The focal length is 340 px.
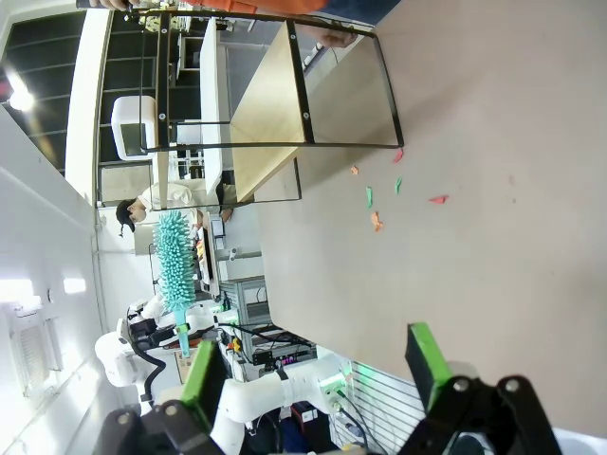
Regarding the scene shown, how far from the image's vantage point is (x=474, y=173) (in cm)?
37.1

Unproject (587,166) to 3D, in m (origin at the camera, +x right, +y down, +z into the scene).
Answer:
(0.265, -0.064, 0.236)

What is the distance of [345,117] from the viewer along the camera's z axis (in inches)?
24.38

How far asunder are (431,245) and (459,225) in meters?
0.06

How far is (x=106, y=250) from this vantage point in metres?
5.29

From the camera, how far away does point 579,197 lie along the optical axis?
0.816ft

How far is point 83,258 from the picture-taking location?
4456mm

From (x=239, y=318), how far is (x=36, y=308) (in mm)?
2108

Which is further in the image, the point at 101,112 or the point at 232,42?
the point at 101,112

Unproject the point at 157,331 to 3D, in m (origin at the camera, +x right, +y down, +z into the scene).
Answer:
(-0.414, 0.275, 0.880)

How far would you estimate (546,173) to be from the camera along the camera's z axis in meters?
0.28

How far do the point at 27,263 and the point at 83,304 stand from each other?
2.01m

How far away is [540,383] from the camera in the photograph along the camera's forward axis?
0.29 meters

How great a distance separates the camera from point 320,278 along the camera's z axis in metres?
0.79

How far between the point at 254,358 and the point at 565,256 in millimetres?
2464

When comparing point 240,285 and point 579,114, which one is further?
point 240,285

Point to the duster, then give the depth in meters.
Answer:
[175,261], 0.876 meters

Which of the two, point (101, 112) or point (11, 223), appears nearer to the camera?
point (11, 223)
